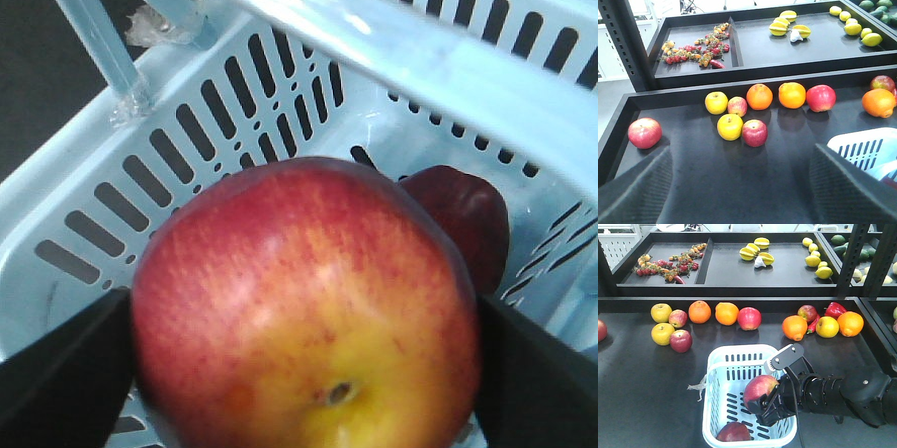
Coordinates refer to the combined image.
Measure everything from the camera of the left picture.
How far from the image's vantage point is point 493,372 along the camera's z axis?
89 millimetres

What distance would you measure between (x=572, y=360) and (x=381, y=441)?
36mm

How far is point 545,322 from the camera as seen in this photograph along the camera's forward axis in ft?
0.541

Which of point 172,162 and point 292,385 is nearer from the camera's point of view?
point 292,385

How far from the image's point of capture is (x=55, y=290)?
217mm

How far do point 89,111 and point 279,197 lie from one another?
12.7 centimetres

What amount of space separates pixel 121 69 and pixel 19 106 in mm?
275

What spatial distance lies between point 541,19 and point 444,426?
202 millimetres

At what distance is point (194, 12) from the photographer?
19.6cm

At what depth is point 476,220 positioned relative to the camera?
245 mm

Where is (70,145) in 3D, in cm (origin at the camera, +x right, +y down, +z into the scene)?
(-8.7, -3.0, 19.4)

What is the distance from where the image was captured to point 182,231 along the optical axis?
0.103 m

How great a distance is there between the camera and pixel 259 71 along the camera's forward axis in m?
0.245

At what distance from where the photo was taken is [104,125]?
201 millimetres

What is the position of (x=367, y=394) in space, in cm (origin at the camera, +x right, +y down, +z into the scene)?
(1.3, 3.1, 9.4)

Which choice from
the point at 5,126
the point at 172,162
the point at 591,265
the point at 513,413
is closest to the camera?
the point at 513,413
